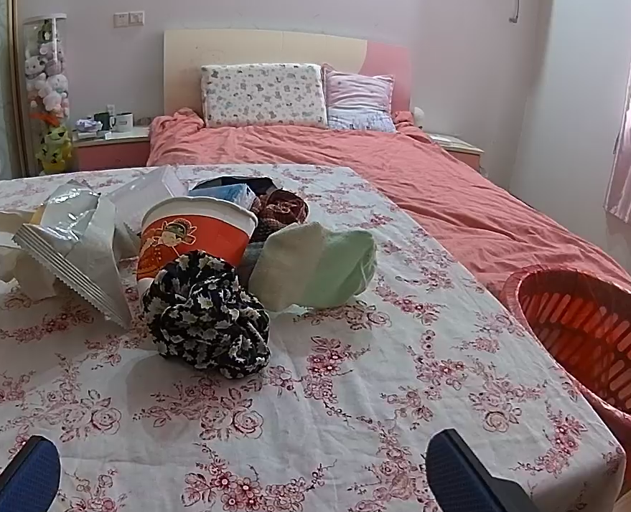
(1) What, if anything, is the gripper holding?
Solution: Nothing.
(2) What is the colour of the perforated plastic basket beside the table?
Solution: Red.
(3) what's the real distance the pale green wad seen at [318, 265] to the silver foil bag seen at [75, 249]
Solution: 6.5 inches
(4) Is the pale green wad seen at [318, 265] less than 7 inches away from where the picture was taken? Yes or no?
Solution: no
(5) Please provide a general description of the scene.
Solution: The photo shows a bedroom with a table in the foreground, on which a paper cup, a silvery packet and several crumpled fabric items are gathered in a pile. Behind the table is a bed with pillows and a nightstand on either side. A plastic basket stands to the right of the table.
